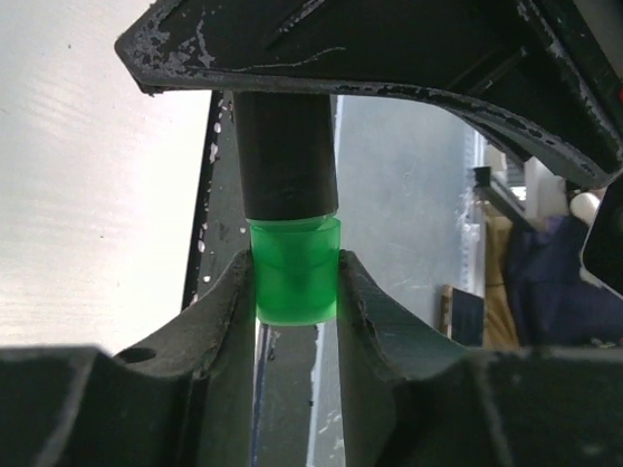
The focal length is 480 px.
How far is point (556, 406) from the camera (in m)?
0.031
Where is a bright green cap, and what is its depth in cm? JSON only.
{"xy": [296, 246], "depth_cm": 13.4}
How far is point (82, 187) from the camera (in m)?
0.202
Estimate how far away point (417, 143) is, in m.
0.516
